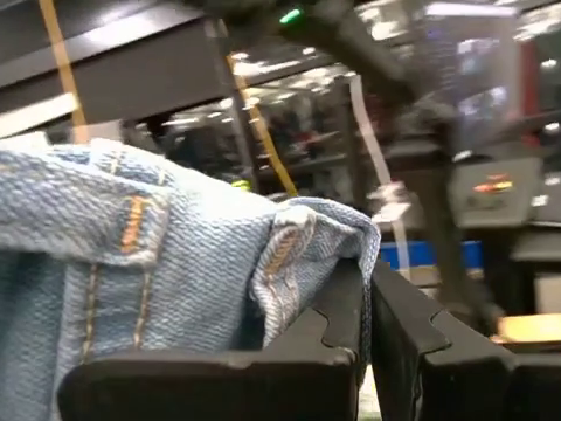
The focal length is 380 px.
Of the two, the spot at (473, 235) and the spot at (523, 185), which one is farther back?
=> I'd go with the spot at (523, 185).
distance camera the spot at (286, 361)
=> Close to 1.4 inches.
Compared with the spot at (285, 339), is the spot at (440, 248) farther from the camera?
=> yes
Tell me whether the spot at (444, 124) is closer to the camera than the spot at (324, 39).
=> no
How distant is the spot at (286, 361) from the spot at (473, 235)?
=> Around 35.5 inches, point to point.
